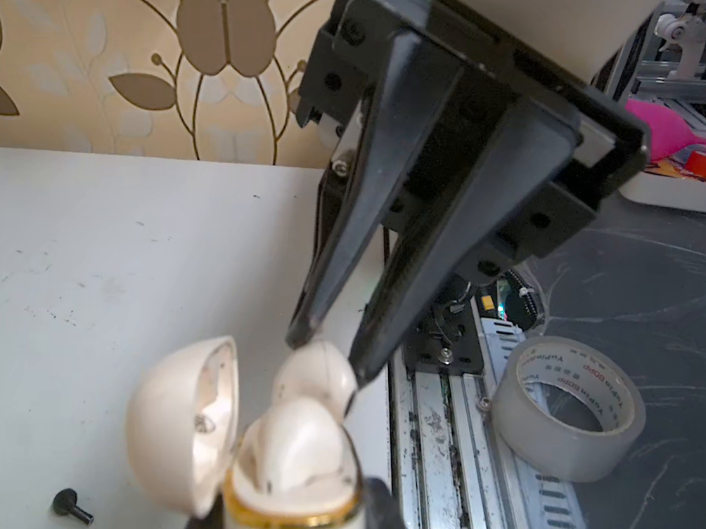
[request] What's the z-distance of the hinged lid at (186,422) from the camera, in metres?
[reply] ~0.070 metres
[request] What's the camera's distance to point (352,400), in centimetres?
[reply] ~10.7 centimetres
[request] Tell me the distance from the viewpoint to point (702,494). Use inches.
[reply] ~15.2 inches
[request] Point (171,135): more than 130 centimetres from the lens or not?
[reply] no
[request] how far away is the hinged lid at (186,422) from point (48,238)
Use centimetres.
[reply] ~59.5 centimetres
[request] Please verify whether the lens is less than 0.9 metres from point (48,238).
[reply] yes
